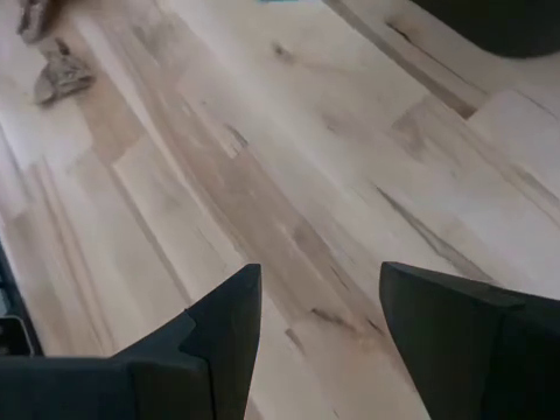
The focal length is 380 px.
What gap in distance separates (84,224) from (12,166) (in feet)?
0.421

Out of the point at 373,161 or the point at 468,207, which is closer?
the point at 468,207

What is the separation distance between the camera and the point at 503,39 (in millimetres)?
237

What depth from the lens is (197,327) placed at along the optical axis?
6.6 centimetres

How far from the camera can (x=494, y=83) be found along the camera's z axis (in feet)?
0.779

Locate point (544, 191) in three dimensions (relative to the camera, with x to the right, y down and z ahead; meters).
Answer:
(0.153, -0.010, 0.214)

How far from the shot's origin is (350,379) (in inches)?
9.03

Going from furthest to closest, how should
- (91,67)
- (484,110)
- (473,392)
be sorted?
(91,67)
(484,110)
(473,392)

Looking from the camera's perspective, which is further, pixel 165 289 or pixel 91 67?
pixel 91 67

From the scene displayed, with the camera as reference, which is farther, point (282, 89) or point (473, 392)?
point (282, 89)

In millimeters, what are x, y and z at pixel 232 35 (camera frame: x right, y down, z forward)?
(-40, -149, 322)

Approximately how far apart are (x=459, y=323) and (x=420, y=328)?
0.050ft

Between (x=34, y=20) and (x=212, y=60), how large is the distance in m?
0.230

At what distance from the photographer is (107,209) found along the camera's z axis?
0.328 m

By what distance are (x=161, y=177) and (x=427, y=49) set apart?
8.83 inches

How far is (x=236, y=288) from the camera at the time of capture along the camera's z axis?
85 mm

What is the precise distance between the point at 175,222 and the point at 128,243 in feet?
0.154

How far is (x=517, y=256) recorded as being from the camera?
212 millimetres

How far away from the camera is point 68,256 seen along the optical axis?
0.332m

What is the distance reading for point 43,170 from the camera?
0.368 metres

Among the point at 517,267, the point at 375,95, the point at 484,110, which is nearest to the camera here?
the point at 517,267

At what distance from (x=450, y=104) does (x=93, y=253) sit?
301 mm

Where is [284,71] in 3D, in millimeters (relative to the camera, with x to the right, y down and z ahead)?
(3, -108, 296)
